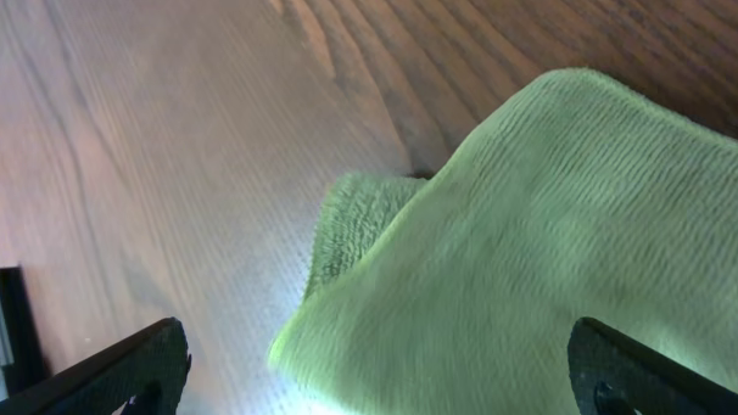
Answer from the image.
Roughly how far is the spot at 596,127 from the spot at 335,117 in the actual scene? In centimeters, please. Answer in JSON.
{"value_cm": 11.9}
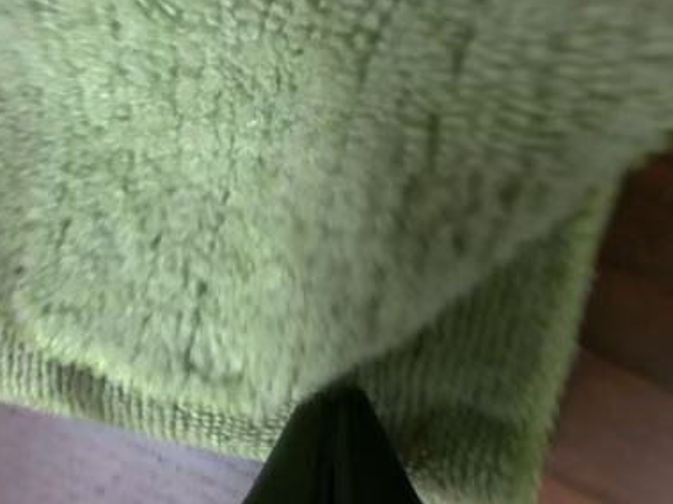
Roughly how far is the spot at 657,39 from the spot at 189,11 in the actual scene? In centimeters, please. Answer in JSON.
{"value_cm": 6.0}
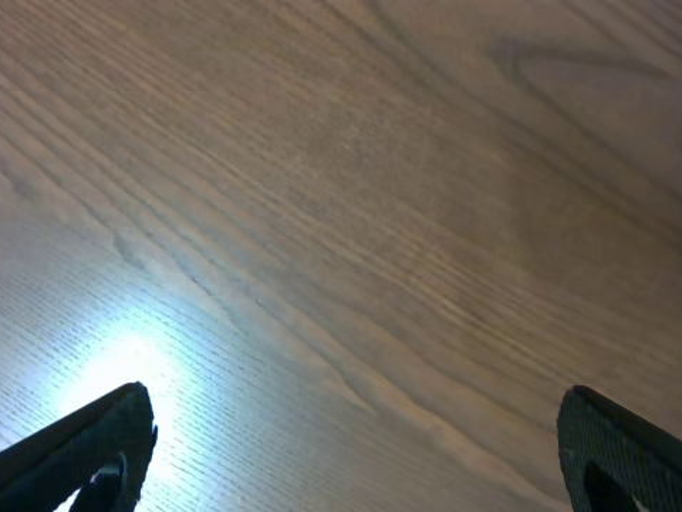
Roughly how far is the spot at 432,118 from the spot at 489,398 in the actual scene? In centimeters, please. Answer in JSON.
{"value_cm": 18.5}
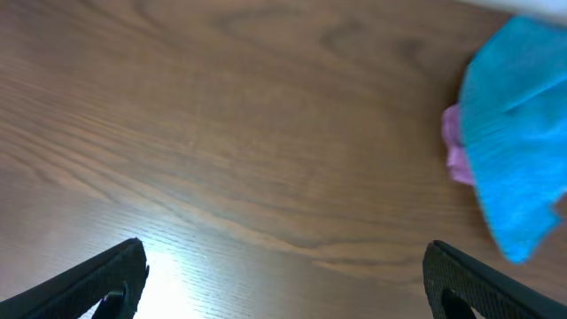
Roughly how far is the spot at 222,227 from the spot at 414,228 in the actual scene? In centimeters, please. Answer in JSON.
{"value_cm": 21.9}
